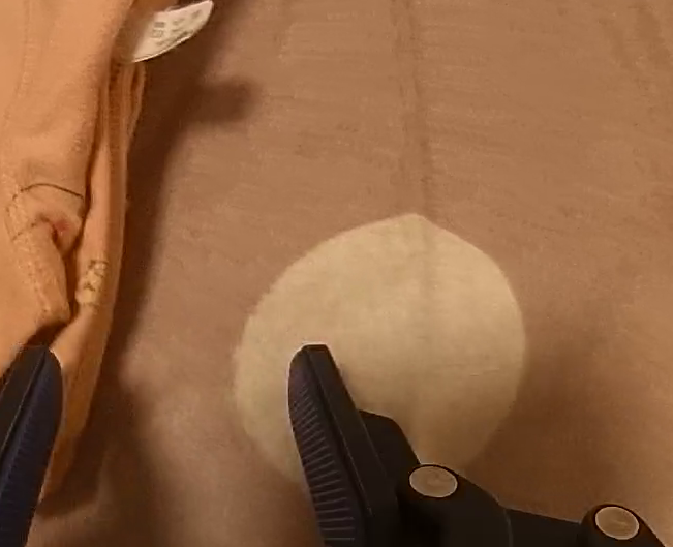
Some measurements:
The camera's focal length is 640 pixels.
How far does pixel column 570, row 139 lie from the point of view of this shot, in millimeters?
159 mm
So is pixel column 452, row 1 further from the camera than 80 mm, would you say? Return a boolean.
true
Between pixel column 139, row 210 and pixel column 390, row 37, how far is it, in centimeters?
8.9 cm
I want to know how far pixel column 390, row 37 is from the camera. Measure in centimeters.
18.1 cm
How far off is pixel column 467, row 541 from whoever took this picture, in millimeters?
75 mm
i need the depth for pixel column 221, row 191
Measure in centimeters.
16.0 cm
